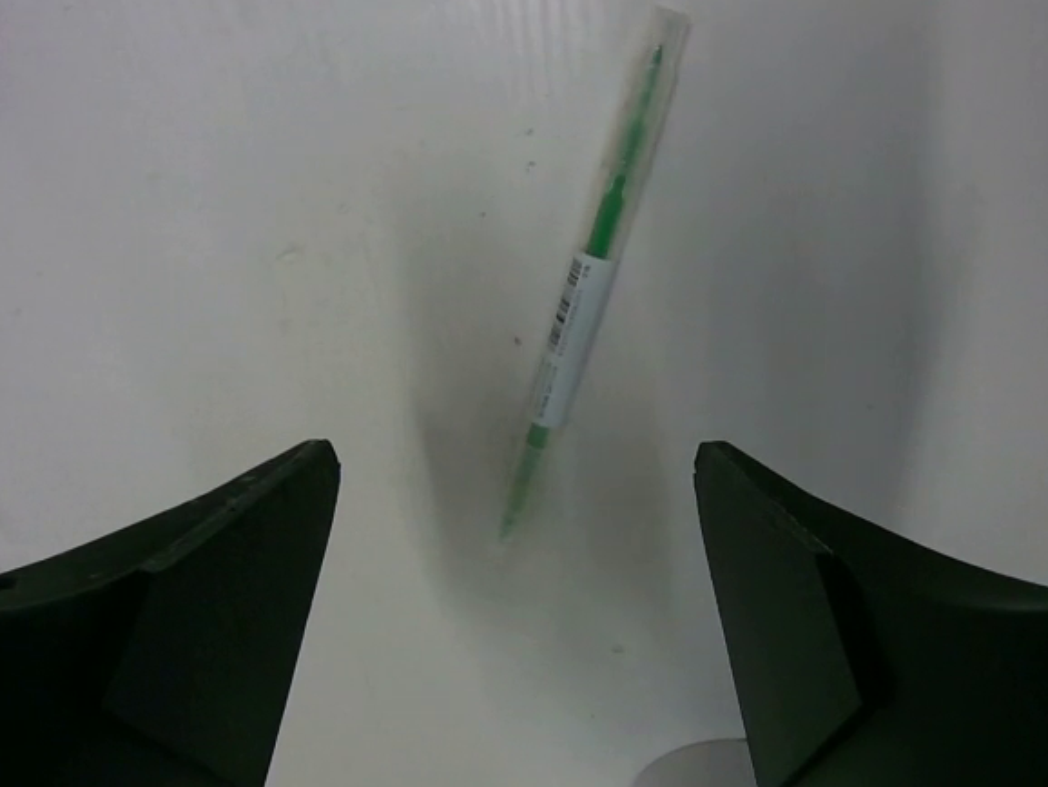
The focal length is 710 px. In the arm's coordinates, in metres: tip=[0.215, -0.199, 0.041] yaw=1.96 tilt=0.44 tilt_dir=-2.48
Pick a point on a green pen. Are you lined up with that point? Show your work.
Green pen: pixel (639, 126)
Where the gripper would land: (540, 370)
Offset right in the picture ≈ 0.023 m
Offset up in the picture ≈ 0.062 m
Picture right, in the arm's axes = (cos(yaw), sin(yaw)) = (cos(1.96), sin(1.96)) = (-0.379, 0.925)
Picture up, in the arm's axes = (-sin(yaw), cos(yaw)) = (-0.925, -0.379)
Move = offset right · picture right + offset up · picture up = 0.023 · (-0.379, 0.925) + 0.062 · (-0.925, -0.379) = (-0.066, -0.002) m
Target = tip + move = (0.215, -0.199) + (-0.066, -0.002) = (0.149, -0.201) m
Distance to move = √((-0.066)² + (-0.002)²) = 0.066 m
Lined up (within 0.02 m)? 0.066 ≥ 0.02, so no
